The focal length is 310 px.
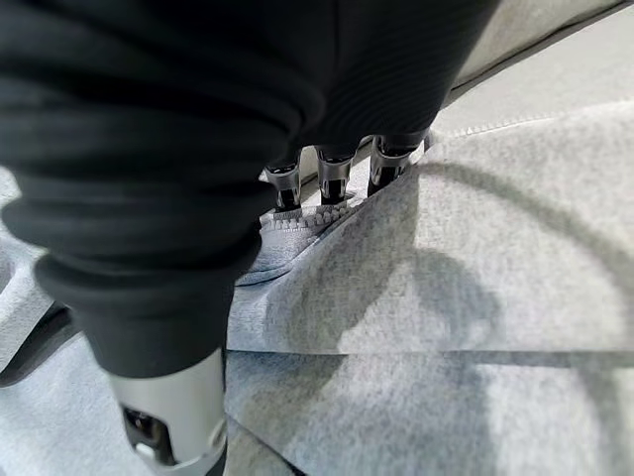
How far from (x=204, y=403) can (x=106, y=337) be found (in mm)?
27

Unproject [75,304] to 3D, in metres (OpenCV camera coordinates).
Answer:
(-0.038, 0.009, 0.053)

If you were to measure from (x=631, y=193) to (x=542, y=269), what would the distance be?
0.030 m

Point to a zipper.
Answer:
[308,221]

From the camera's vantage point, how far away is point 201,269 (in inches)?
2.30

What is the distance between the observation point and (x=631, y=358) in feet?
0.242

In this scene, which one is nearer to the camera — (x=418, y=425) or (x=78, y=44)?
(x=78, y=44)

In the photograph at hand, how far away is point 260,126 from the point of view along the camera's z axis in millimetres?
55

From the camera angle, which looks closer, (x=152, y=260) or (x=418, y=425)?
(x=152, y=260)

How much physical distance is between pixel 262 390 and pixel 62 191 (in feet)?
0.282

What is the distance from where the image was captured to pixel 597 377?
74 millimetres

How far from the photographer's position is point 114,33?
37 millimetres

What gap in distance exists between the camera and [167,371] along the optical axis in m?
0.063

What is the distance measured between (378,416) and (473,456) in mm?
24

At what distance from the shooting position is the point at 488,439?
78 mm

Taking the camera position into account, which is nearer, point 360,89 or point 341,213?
point 360,89

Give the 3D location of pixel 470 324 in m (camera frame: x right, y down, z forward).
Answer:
(0.047, 0.020, 0.088)

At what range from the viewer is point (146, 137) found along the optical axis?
0.145 feet
